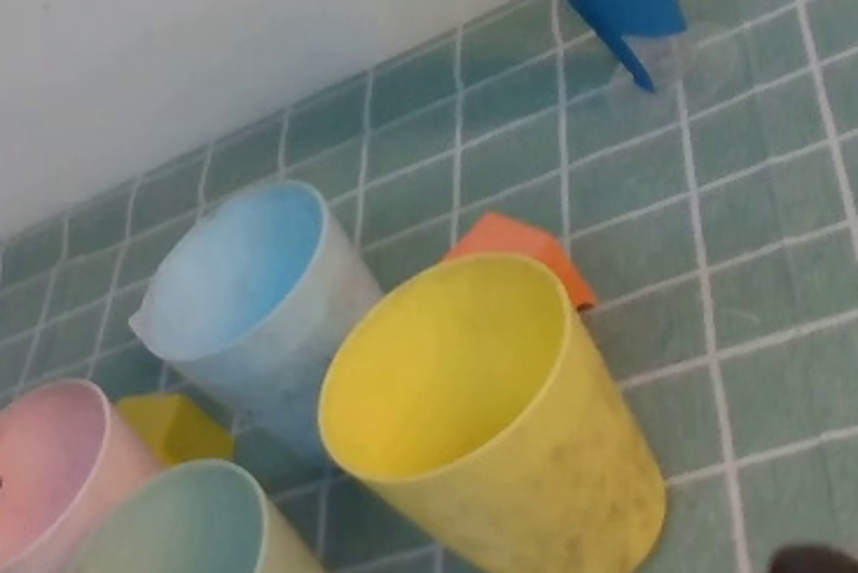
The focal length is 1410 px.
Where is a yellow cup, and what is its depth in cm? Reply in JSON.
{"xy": [473, 403], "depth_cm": 43.2}
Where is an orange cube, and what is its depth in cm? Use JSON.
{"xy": [499, 232], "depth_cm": 49.1}
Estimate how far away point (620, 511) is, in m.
0.390
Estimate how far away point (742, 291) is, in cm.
46.0
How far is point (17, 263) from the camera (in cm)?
76.6
